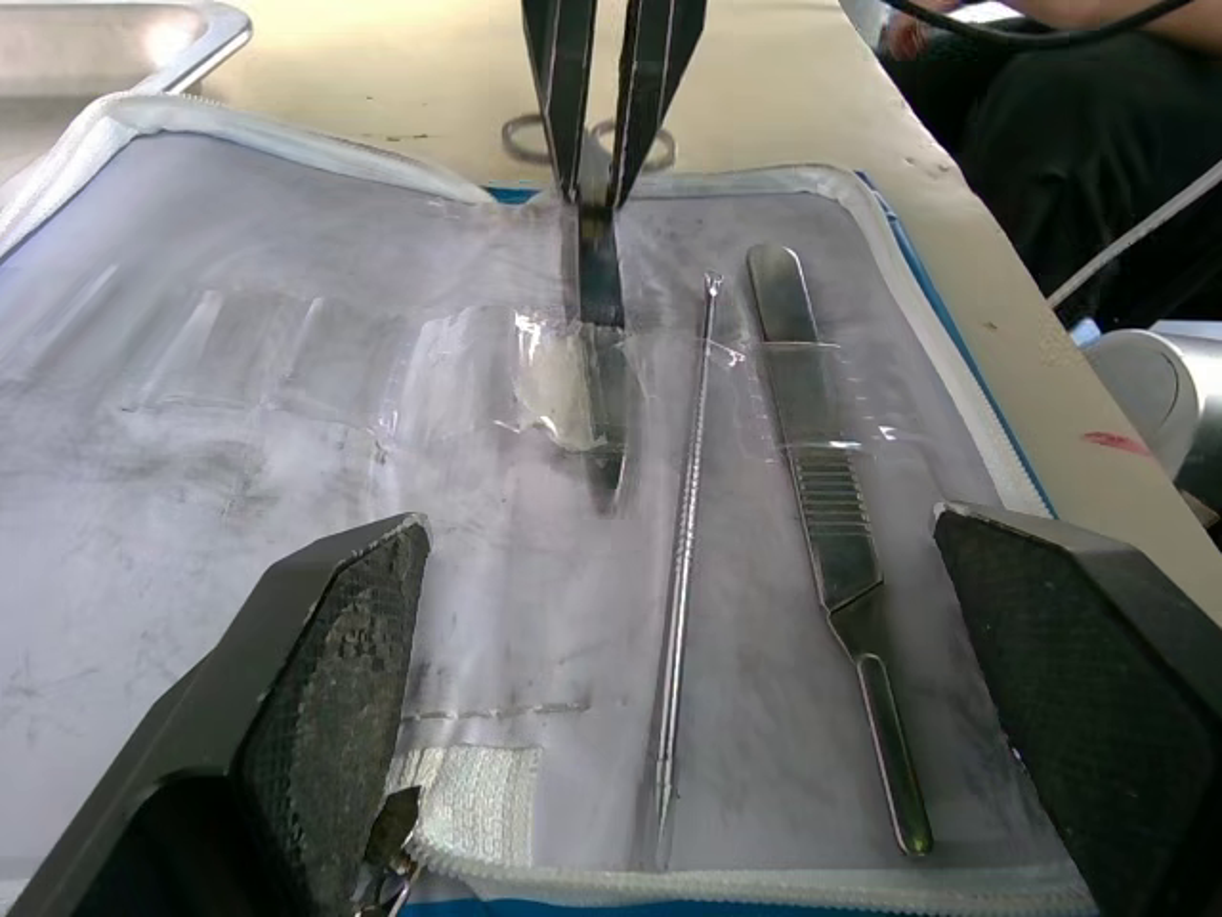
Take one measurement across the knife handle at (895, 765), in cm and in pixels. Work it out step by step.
Physical size ≈ 2.2 cm
Opposite edges: (866, 657), (919, 854)
Size in pixels = √((919 − 866)² + (854 − 657)²) = 204 px
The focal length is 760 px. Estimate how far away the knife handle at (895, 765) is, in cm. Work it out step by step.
Depth = focal length × physical size ÷ size in pixels = 760 × 2.2 ÷ 204 = 8.2 cm
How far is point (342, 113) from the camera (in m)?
0.230
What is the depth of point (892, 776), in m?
0.082
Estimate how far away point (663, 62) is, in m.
0.155
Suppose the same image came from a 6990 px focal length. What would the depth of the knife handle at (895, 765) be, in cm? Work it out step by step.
Depth = focal length × physical size ÷ size in pixels = 6990 × 2.2 ÷ 204 = 75.4 cm
